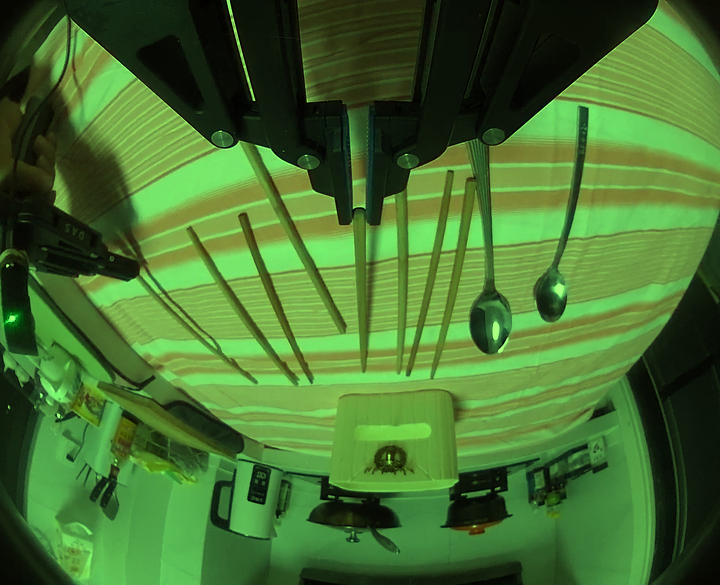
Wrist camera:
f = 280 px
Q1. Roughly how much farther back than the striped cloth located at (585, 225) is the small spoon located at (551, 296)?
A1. From the camera, the small spoon located at (551, 296) is more distant than the striped cloth located at (585, 225) by 1.3 inches.

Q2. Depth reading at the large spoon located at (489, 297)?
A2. The picture puts the large spoon located at (489, 297) at a depth of 8.4 inches.

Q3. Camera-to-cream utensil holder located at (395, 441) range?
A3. The distance from the camera to the cream utensil holder located at (395, 441) is 11.7 inches.

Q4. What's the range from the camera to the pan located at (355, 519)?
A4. The pan located at (355, 519) is at a depth of 24.0 inches.

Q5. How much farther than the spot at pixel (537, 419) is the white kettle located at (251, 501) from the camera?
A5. Seen from the camera, the white kettle located at (251, 501) lies further off than the spot at pixel (537, 419) by about 3.6 inches.

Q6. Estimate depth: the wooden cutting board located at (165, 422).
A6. The wooden cutting board located at (165, 422) sits 14.7 inches from the camera.

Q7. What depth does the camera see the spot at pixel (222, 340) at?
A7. Along the camera's viewing axis, the spot at pixel (222, 340) is 11.3 inches out.

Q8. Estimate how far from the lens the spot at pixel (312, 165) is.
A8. In this image, the depth of the spot at pixel (312, 165) is roughly 3.2 inches.

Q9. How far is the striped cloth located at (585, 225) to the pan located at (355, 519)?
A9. Straight-line distance, the striped cloth located at (585, 225) to the pan located at (355, 519): 34.6 inches.

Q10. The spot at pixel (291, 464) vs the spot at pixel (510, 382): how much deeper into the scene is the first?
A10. The difference in camera distance, the spot at pixel (291, 464) minus the spot at pixel (510, 382), is 11.3 inches.

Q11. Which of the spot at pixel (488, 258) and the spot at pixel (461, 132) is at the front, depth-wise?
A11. Weighing the spot at pixel (488, 258) against the spot at pixel (461, 132) for camera distance, the nearer is the spot at pixel (461, 132).

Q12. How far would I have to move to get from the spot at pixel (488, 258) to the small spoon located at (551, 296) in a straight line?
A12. The Euclidean distance from the spot at pixel (488, 258) to the small spoon located at (551, 296) measures 2.8 inches.

